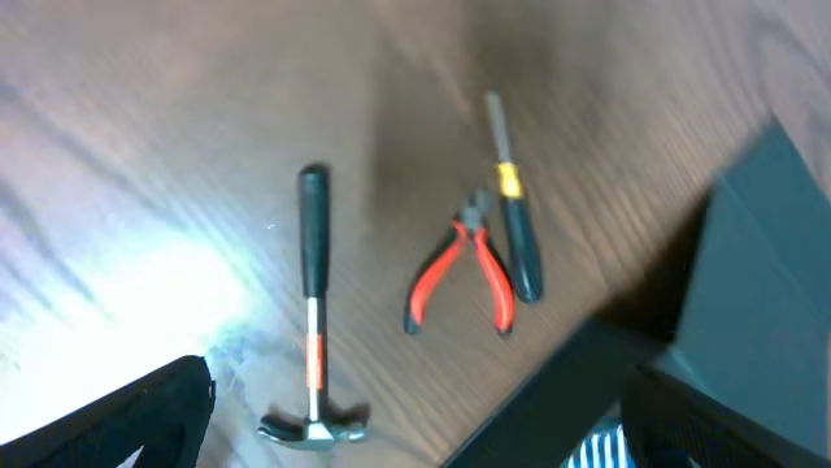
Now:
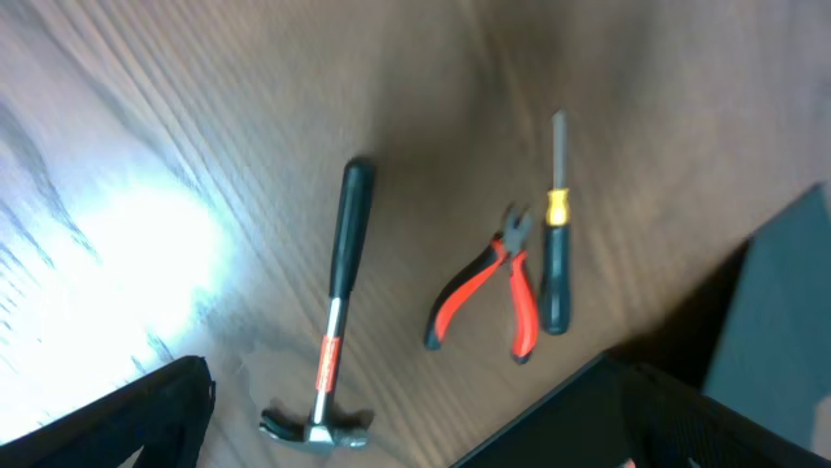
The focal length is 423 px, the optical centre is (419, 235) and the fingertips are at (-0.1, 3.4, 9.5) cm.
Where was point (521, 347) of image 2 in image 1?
[501, 321]
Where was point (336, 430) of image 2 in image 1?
[334, 426]
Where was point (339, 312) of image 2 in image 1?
[317, 311]
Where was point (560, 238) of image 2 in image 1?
[517, 208]
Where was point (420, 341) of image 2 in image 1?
[401, 328]
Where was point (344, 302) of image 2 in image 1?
[321, 301]
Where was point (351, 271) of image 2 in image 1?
[321, 271]
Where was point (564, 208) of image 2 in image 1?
[516, 179]
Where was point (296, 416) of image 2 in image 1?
[295, 418]
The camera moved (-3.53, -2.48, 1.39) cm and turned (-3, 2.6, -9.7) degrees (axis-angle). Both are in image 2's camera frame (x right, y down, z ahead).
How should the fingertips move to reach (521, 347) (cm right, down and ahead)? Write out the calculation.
In image 1: (501, 321)
Lens distortion: small
Without the rotation = (501, 321) rotated by (3, -2.6, 9.7) degrees = (467, 308)
Parallax in x = 467 - 521 = -54 px
Pixels from centre = 467 - 419 = 48 px
Depth = (focal length * move right - pixels from centre * move ahead) / parallax = (423 * (-3.53) - 48 * 1.39) / (-54) = (-1493.19 - 66.72) / (-54) = -1559.91 / (-54) = 28.9 cm
Right of the camera = (x - centre x) * depth / focal length = (521 - 419) * 28.9 / 423 = 7.0 cm
Down from the camera = (y - centre y) * depth / focal length = (347 - 235) * 28.9 / 423 = 7.7 cm
Offset = (right, down, depth) - fingertips = (7.0, 7.7, 28.9) - (-0.1, 3.4, 9.5) = (7.1, 4.3, 19.4) cm
Between the fingers? no
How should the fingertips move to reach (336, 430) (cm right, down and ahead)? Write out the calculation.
In image 1: (334, 426)
Lens distortion: small
Without the rotation = (334, 426) rotated by (3, -2.6, 9.7) degrees = (287, 384)
Parallax in x = 287 - 336 = -49 px
Pixels from centre = 287 - 419 = -132 px
Depth = (focal length * move right - pixels from centre * move ahead) / parallax = (423 * (-3.53) - (-132) * 1.39) / (-49) = (-1493.19 - (-183.48)) / (-49) = -1309.71 / (-49) = 26.7 cm
Right of the camera = (x - centre x) * depth / focal length = (336 - 419) * 26.7 / 423 = -5.2 cm
Down from the camera = (y - centre y) * depth / focal length = (430 - 235) * 26.7 / 423 = 12.3 cm
Offset = (right, down, depth) - fingertips = (-5.2, 12.3, 26.7) - (-0.1, 3.4, 9.5) = (-5.1, 8.9, 17.2) cm
Between the fingers? no
